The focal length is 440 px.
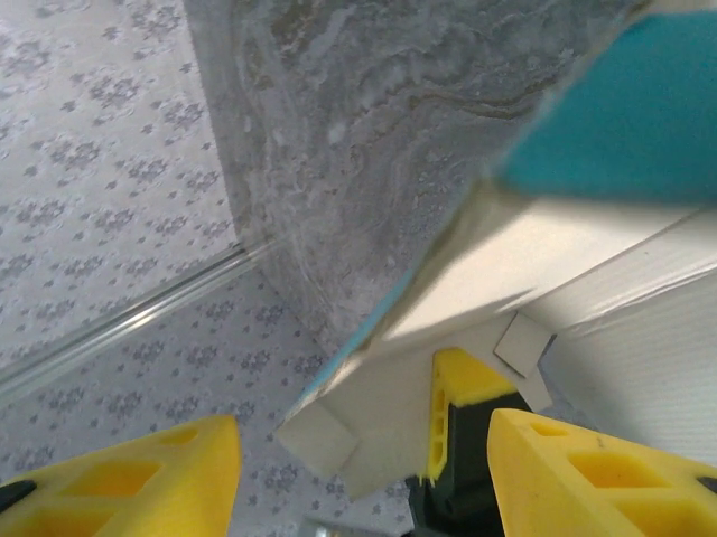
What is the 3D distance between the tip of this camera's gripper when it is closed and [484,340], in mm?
167

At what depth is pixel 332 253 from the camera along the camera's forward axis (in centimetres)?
47.0

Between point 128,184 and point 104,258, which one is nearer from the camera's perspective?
point 128,184

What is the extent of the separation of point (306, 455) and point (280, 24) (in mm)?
299

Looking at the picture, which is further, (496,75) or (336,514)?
(336,514)

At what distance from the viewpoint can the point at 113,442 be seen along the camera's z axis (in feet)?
2.073

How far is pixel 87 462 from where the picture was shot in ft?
0.232

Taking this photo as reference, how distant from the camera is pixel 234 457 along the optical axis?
92 millimetres

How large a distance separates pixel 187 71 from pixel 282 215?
0.648ft

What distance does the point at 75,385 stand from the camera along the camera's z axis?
2.199 ft

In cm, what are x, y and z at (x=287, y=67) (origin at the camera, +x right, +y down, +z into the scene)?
(-5.8, -16.2, 34.9)

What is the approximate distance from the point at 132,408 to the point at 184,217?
0.302 m

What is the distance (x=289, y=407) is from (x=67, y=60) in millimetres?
524

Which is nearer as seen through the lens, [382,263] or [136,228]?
[382,263]

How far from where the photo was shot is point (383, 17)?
240 millimetres

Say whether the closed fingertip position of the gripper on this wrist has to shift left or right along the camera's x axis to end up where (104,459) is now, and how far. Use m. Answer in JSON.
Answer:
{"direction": "left", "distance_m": 0.043}

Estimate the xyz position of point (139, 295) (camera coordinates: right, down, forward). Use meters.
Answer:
(-0.367, 0.045, 0.724)

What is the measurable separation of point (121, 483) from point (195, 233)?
2.230ft

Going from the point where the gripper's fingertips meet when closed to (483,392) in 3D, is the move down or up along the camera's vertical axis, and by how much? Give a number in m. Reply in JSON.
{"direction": "down", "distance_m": 0.021}

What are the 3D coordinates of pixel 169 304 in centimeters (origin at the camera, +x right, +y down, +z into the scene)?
(-32.6, 6.2, 74.7)

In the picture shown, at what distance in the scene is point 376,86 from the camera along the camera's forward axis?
274 mm

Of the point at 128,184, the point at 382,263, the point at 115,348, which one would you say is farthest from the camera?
the point at 115,348

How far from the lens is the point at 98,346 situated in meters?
0.697

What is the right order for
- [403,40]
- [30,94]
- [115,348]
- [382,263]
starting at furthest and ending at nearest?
[115,348]
[30,94]
[382,263]
[403,40]

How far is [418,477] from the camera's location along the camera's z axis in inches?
8.36

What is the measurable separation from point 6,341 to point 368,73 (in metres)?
0.646

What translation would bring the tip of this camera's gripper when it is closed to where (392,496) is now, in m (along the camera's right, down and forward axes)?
(0.046, 0.293, 0.534)
